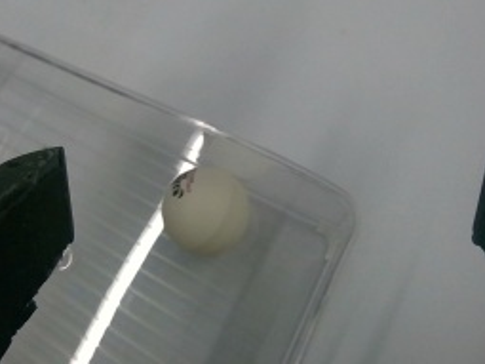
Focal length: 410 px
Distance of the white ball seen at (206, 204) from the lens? Around 178 mm.
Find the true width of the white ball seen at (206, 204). About 40 mm.
